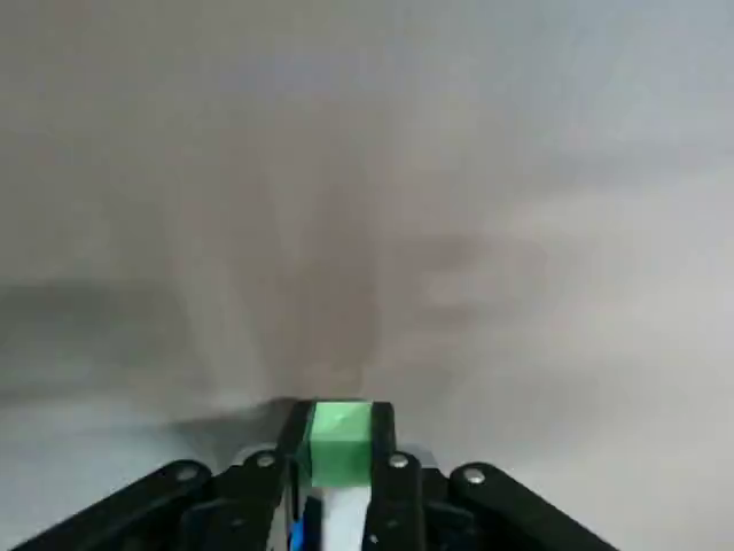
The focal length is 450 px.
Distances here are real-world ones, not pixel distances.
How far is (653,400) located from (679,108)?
0.116m

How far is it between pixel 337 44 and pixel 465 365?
116 mm

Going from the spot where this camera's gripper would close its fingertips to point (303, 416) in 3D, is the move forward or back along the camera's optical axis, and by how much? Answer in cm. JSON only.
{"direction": "back", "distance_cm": 1.9}

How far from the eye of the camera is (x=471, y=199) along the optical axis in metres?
0.143

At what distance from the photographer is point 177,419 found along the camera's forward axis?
0.527ft

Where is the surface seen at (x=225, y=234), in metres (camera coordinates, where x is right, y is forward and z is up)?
(-0.045, 0.138, 0.015)

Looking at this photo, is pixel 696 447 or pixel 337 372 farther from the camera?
pixel 696 447

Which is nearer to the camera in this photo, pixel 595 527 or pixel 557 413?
pixel 557 413

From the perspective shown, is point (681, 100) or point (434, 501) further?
point (681, 100)

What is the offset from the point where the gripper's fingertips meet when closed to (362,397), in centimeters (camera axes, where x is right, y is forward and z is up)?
(0.6, 1.1, 0.7)

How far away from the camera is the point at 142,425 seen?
0.160 metres

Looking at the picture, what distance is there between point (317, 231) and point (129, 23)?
74 millimetres

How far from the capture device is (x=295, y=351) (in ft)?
0.512

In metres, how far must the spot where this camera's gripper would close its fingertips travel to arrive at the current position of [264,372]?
0.034

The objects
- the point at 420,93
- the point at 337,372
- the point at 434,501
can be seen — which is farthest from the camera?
the point at 337,372

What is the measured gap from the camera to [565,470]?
19.4 cm

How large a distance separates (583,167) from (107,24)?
0.471 feet

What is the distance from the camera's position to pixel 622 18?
0.129 meters

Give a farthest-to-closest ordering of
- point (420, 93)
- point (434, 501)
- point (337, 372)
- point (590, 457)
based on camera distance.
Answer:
point (590, 457) → point (337, 372) → point (420, 93) → point (434, 501)

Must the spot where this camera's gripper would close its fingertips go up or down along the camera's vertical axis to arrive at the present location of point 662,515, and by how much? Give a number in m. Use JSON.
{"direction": "down", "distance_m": 0.062}

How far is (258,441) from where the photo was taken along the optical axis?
0.552 feet

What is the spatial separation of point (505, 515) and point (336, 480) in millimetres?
60

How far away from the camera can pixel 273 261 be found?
0.469 feet

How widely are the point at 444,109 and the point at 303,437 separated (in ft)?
0.341

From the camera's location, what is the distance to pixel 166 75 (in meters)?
0.120

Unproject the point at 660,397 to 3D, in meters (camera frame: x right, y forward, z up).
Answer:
(0.122, 0.185, -0.049)

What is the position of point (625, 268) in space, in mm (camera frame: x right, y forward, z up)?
(93, 160, 5)
